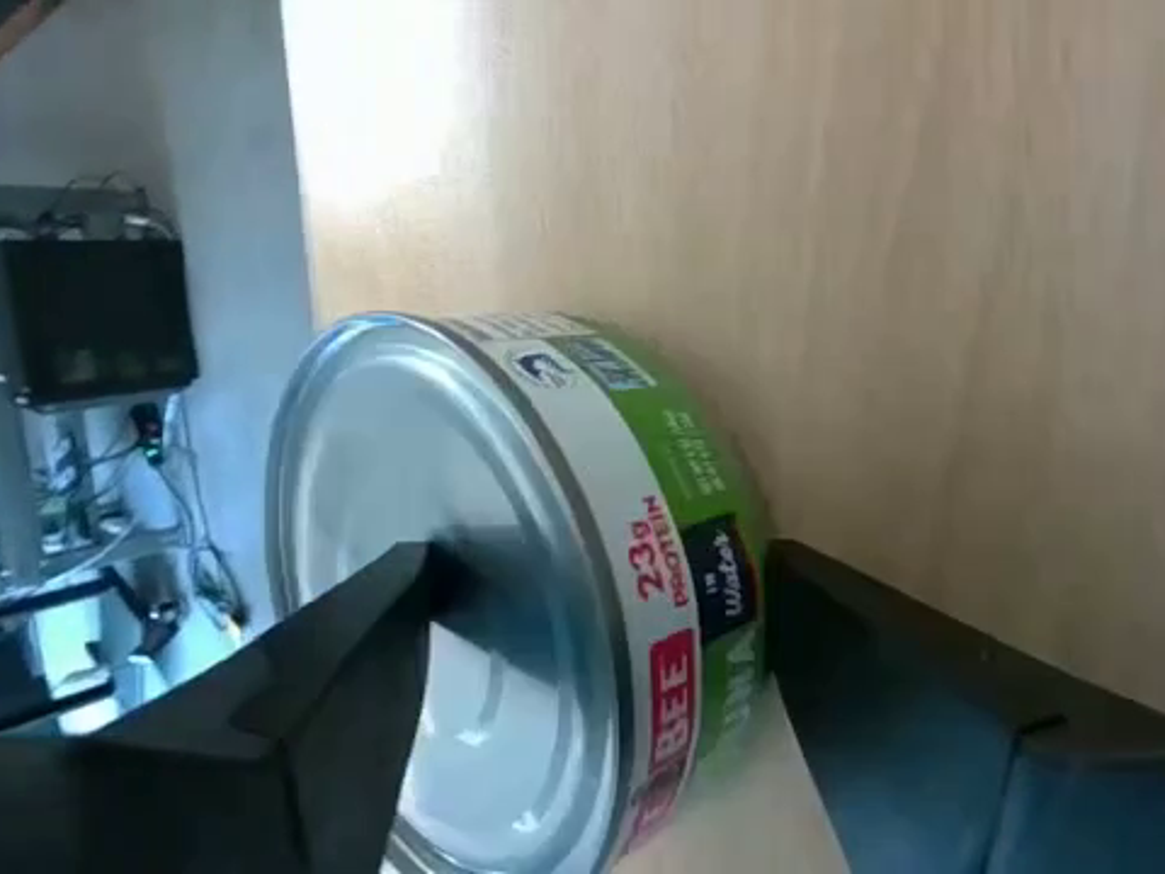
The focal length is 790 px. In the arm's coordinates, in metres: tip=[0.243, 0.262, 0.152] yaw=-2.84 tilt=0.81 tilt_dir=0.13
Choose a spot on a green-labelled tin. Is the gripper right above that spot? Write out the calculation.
Green-labelled tin: pixel (557, 583)
Going straight down, the gripper lands at: (609, 581)
Offset right in the image ≈ 0.007 m (measured parallel to the ground, though from here the point appears left of the landing spot)
Offset up in the image ≈ 0.007 m
Image right, in the arm's axes = (cos(yaw), sin(yaw)) = (cos(-2.84), sin(-2.84)) = (-0.955, -0.297)
Image up, in the arm's axes = (-sin(yaw), cos(yaw)) = (0.297, -0.955)
Move = offset right * image right + offset up * image up = 0.007 * (-0.955, -0.297) + 0.007 * (0.297, -0.955) = (-0.005, -0.009) m
New position = tip + move = (0.243, 0.262) + (-0.005, -0.009) = (0.238, 0.253) m
Length of the move = sqrt((-0.005)^2 + (-0.009)^2) = 0.010 m
Lined up (within 0.02 m)? 0.010 < 0.02, so yes
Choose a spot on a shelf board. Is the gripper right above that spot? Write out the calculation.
Shelf board: pixel (969, 290)
Going straight down, the gripper lands at: (609, 581)
Offset right in the image ≈ 0.036 m
Offset up in the image ≈ 0.040 m
Image right, in the arm's axes = (cos(yaw), sin(yaw)) = (cos(-2.84), sin(-2.84)) = (-0.955, -0.297)
Image up, in the arm's axes = (-sin(yaw), cos(yaw)) = (0.297, -0.955)
Move = offset right * image right + offset up * image up = 0.036 * (-0.955, -0.297) + 0.040 * (0.297, -0.955) = (-0.022, -0.049) m
New position = tip + move = (0.243, 0.262) + (-0.022, -0.049) = (0.221, 0.213) m
Length of the move = sqrt((-0.022)^2 + (-0.049)^2) = 0.054 m
Lined up (within 0.02 m)? 0.054 >= 0.02, so no
